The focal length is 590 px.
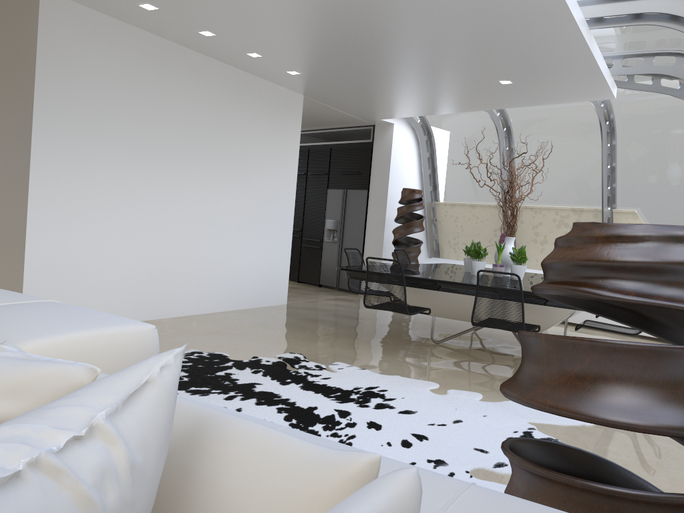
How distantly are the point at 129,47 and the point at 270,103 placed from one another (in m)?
2.21

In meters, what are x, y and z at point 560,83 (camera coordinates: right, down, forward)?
(2.38, -1.88, 6.45)

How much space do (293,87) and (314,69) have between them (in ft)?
3.56

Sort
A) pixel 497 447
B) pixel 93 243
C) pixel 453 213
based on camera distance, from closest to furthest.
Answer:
pixel 497 447
pixel 93 243
pixel 453 213

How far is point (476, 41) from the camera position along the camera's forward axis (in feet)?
17.3

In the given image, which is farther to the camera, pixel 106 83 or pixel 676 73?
pixel 676 73

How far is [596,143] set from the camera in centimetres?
835

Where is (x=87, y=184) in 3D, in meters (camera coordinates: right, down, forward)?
(-2.34, -0.66, 5.44)

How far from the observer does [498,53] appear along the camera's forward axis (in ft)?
18.3

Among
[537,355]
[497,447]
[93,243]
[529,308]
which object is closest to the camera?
[537,355]

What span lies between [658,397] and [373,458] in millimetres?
853

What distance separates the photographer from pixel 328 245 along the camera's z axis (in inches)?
423

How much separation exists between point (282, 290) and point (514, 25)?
468 centimetres

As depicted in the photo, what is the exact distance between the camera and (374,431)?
133 inches

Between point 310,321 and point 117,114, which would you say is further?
point 310,321

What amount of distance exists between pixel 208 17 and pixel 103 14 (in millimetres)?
1006

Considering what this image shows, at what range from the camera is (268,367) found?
462cm

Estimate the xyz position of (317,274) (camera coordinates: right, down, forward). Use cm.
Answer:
(-45, 33, 1092)

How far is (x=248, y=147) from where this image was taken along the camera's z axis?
730cm

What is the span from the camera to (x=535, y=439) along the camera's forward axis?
1.89 meters

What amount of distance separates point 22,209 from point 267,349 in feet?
7.88

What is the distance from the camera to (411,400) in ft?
13.3
